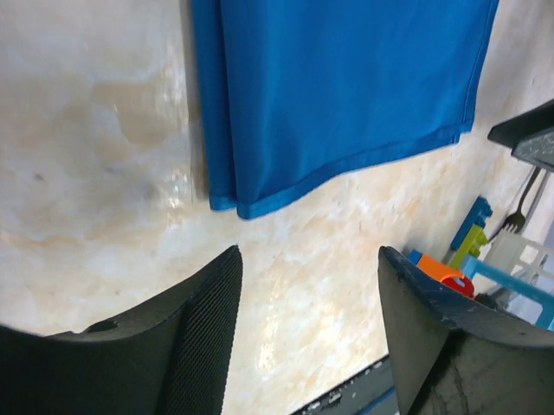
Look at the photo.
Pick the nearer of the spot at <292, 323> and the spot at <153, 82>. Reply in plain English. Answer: The nearer to the camera, of the spot at <292, 323> and the spot at <153, 82>, is the spot at <153, 82>.
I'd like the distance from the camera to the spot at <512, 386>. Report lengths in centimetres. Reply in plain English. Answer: The spot at <512, 386> lies at roughly 5.0 cm from the camera.
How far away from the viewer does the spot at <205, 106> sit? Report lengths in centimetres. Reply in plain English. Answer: From the viewpoint of this photo, the spot at <205, 106> is 15.9 cm away.
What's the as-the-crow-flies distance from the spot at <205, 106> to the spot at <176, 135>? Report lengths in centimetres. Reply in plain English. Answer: The distance of the spot at <205, 106> from the spot at <176, 135> is about 1.7 cm.
